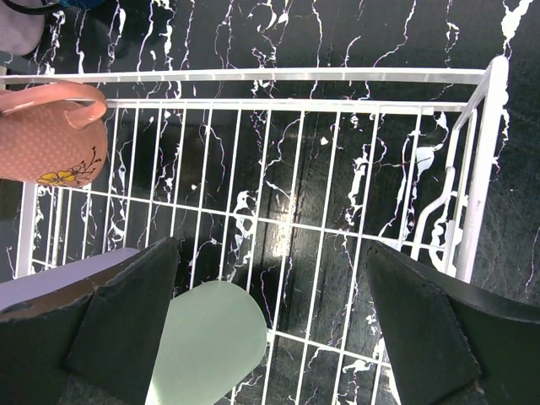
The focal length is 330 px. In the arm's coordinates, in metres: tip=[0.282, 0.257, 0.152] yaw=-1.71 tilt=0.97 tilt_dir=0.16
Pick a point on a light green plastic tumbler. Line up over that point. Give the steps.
Light green plastic tumbler: at (207, 342)
Going straight down, the gripper lands at: (336, 234)
Gap right in the picture ~ -0.055 m
Gap up in the picture ~ -0.060 m
Picture right, in the arm's axes = (cos(yaw), sin(yaw)) = (cos(-1.71), sin(-1.71)) = (-0.139, -0.990)
Picture up, in the arm's axes = (-sin(yaw), cos(yaw)) = (0.990, -0.139)
Move = gap right * picture right + gap up * picture up = -0.055 * (-0.139, -0.990) + (-0.060) * (0.990, -0.139) = (-0.052, 0.063) m
Target = tip + move = (0.282, 0.257) + (-0.052, 0.063) = (0.230, 0.320) m
Length of the move = sqrt((-0.052)**2 + 0.063**2) = 0.082 m
Lined up to begin with (within 0.02 m)? 0.082 >= 0.02, so no
